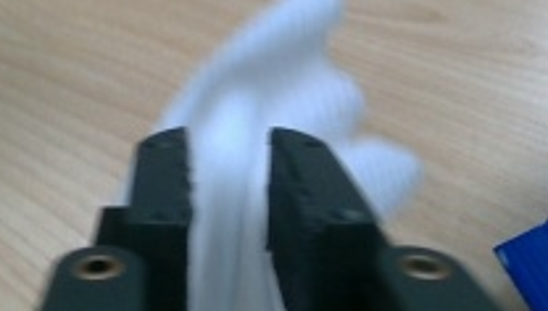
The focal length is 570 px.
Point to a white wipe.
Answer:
[270, 109]

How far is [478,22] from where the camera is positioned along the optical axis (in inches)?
9.13

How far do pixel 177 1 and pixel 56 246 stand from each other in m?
0.120

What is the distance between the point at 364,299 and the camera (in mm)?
78

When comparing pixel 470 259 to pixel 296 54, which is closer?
pixel 470 259

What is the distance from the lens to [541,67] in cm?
21.8

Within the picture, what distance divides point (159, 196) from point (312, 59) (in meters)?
0.142

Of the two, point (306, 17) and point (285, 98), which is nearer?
point (285, 98)

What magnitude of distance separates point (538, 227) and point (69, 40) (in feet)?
0.576

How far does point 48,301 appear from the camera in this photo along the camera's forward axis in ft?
0.197

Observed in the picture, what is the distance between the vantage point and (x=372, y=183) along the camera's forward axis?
0.592 feet

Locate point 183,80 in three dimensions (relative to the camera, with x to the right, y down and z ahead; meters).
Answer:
(-0.034, -0.028, 0.209)

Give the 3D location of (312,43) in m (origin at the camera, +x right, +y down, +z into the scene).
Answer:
(0.013, -0.042, 0.216)

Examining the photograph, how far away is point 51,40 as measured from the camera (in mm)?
221

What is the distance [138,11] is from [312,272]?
0.183 meters

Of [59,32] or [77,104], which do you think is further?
[59,32]

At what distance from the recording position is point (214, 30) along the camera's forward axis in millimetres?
226

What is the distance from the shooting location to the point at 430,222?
0.177m
